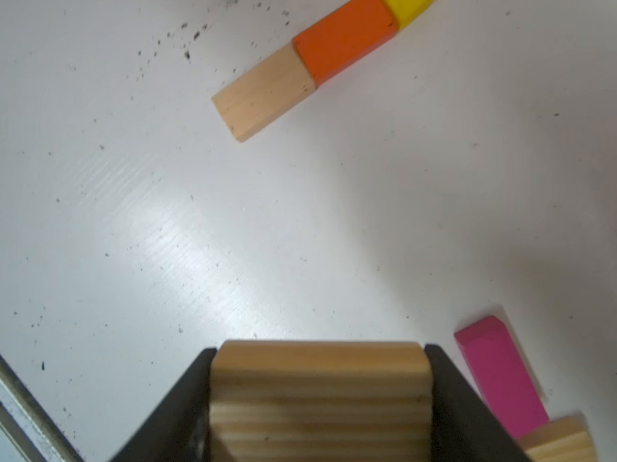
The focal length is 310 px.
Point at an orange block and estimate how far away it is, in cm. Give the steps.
Pixel: (330, 46)
Opposite edges: (304, 63), (387, 8)
Size in the image = sqrt((387 - 304)**2 + (63 - 8)**2) = 100 px
Real size ~ 6.3 cm
Distance = focal length * real size / size in the image = 310 * 6.3 / 100 = 19.5 cm
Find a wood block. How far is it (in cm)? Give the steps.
Pixel: (268, 90)
Opposite edges: (224, 121), (304, 65)
Size in the image = sqrt((304 - 224)**2 + (121 - 65)**2) = 98 px
Real size ~ 5.9 cm
Distance = focal length * real size / size in the image = 310 * 5.9 / 98 = 18.7 cm
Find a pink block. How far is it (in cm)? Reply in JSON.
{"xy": [493, 359], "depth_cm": 19.1}
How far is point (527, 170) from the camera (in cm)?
20.9
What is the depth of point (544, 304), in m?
0.207
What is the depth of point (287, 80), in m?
0.197
